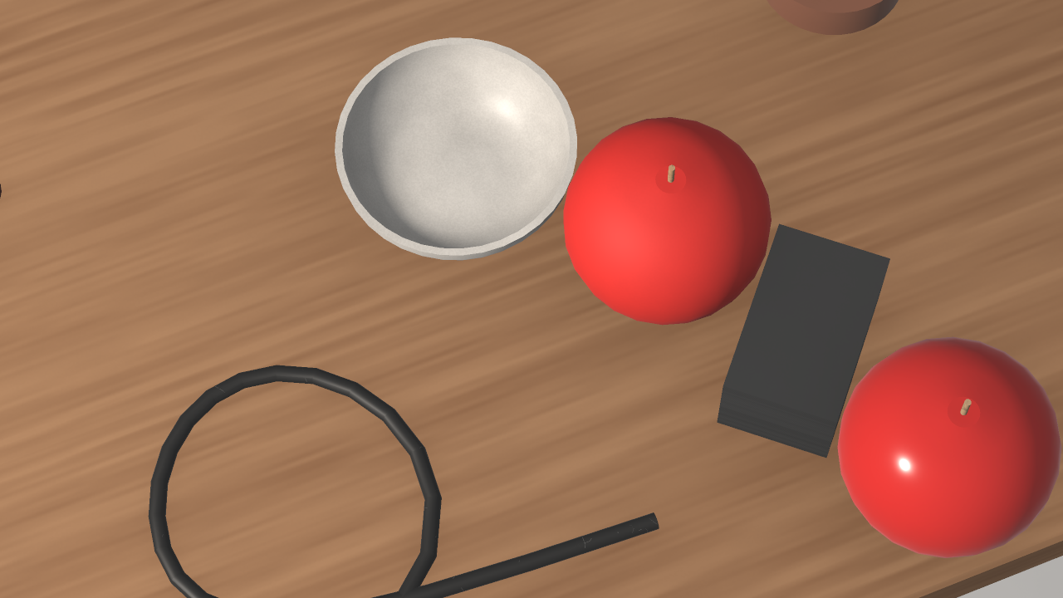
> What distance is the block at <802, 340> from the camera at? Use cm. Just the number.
98.0
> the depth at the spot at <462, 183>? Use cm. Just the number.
104.8
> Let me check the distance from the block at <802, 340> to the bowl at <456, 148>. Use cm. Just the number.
17.3
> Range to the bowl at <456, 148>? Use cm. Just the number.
105.4
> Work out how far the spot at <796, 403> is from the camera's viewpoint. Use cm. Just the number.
97.0
